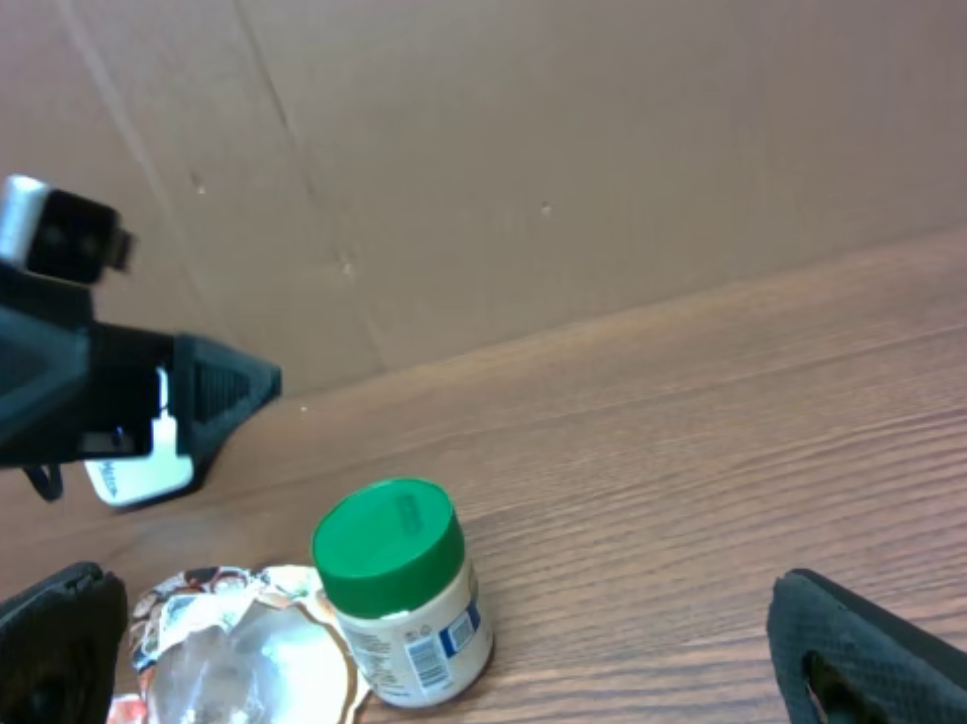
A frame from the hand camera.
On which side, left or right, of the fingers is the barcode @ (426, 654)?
Confirmed: left.
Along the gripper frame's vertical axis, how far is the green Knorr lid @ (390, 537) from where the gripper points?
Move 116 mm down.
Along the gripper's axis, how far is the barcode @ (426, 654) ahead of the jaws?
Something like 131 mm.
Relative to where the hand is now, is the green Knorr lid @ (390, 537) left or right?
Left, as far as I can tell.
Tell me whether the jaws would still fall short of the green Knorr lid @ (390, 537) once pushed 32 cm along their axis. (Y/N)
N
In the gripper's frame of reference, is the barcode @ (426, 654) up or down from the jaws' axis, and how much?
Shift 161 mm down.
